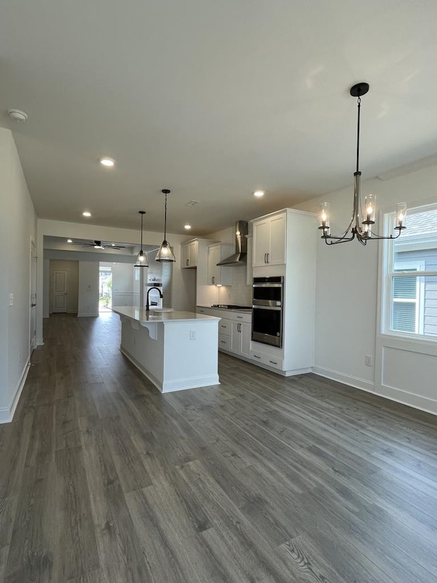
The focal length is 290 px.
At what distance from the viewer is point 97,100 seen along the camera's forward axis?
2213 millimetres

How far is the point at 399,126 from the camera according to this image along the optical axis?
248 centimetres

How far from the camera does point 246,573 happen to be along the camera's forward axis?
1.27 metres

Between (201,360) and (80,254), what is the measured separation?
396 inches

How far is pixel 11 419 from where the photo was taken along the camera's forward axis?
2.71 m

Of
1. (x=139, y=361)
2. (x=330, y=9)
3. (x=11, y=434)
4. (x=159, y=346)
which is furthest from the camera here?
(x=139, y=361)

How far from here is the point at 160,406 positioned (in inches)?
122

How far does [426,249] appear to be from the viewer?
3.18 meters

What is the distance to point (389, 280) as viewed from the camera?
3.51 meters

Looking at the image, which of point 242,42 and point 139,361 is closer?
point 242,42

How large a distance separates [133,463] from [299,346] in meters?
2.94

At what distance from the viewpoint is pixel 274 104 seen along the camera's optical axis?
2.21m

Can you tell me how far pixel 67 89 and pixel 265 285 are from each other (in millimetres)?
3348

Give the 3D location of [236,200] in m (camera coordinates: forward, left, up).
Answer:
(4.65, -0.29, 1.47)

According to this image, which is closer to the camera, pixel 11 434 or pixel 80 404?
pixel 11 434

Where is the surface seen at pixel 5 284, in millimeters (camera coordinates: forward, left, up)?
(2617, 1942, 62)

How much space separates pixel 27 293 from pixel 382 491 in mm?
4736

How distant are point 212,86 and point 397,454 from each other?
3114 millimetres

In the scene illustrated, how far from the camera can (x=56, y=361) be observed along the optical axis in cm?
493

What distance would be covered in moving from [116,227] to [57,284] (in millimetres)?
7627

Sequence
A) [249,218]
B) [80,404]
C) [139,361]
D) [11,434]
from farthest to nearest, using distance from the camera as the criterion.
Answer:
[249,218] → [139,361] → [80,404] → [11,434]

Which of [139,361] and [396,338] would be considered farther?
[139,361]

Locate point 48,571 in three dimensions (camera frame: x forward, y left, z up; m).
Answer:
(1.27, 0.76, -1.24)
